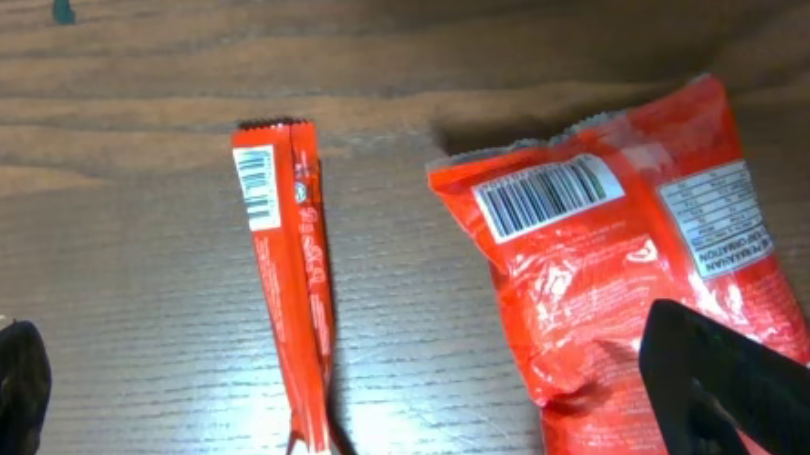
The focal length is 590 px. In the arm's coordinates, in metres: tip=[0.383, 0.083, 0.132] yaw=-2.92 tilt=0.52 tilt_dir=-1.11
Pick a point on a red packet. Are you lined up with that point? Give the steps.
Red packet: pixel (275, 148)
Going straight down, the gripper lands at: (378, 264)
Offset right in the picture ≈ -0.040 m
Offset up in the picture ≈ 0.045 m
Picture right, in the arm's axes = (cos(yaw), sin(yaw)) = (cos(-2.92), sin(-2.92)) = (-0.976, -0.220)
Picture up, in the arm's axes = (-sin(yaw), cos(yaw)) = (0.220, -0.976)
Move = offset right · picture right + offset up · picture up = -0.040 · (-0.976, -0.220) + 0.045 · (0.220, -0.976) = (0.049, -0.035) m
Target = tip + move = (0.383, 0.083) + (0.049, -0.035) = (0.432, 0.048) m
Distance to move = √(0.049² + (-0.035)²) = 0.060 m
Lined up (within 0.02 m)? 0.060 ≥ 0.02, so no
